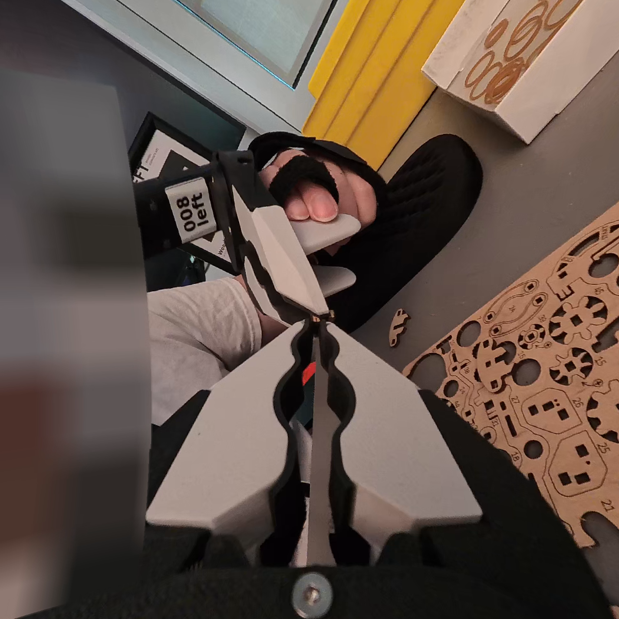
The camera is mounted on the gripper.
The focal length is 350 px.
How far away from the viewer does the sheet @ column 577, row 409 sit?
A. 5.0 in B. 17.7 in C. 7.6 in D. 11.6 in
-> A
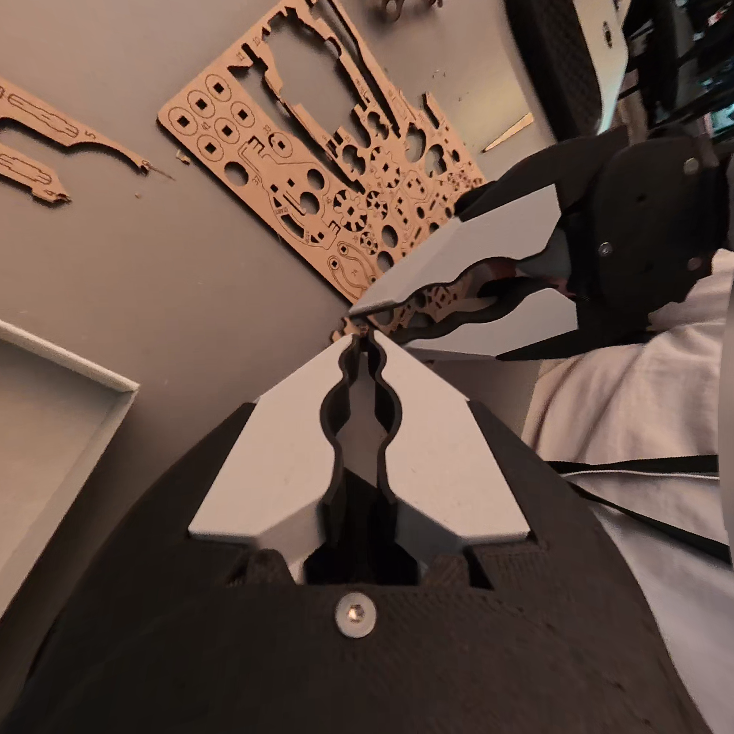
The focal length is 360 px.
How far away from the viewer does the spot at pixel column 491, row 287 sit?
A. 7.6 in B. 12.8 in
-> A
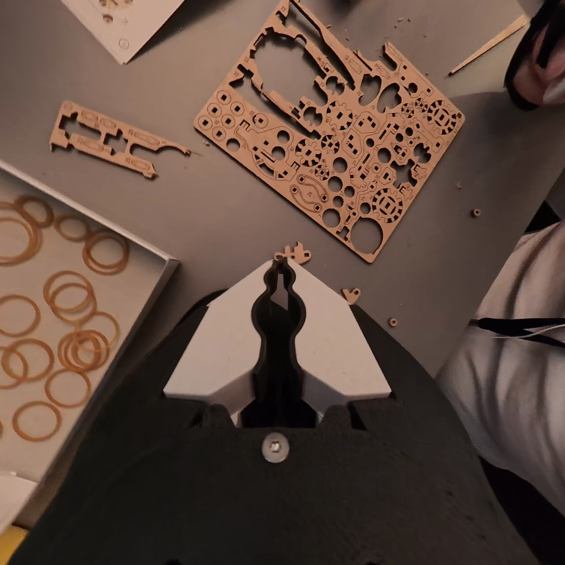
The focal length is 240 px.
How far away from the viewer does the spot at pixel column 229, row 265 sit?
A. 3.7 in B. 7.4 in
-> B
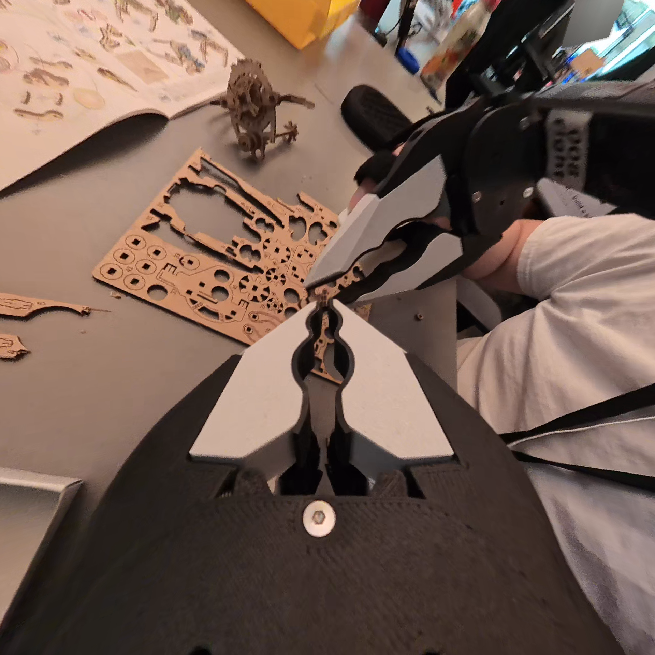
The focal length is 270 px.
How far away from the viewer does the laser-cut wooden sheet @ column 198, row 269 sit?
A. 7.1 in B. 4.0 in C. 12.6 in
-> A
